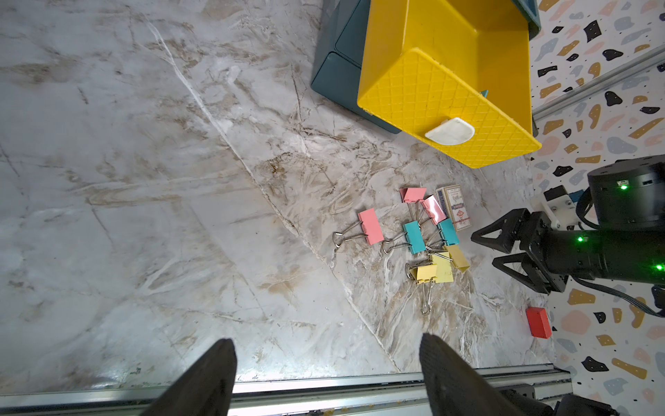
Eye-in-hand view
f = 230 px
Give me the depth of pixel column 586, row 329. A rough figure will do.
approx. 59cm

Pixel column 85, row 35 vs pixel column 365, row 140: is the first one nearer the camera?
yes

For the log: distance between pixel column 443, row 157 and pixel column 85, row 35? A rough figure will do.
approx. 57cm

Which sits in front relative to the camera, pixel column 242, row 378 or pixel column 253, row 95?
pixel column 242, row 378

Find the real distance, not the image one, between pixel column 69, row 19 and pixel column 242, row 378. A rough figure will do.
approx. 40cm

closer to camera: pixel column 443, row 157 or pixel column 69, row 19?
pixel column 69, row 19

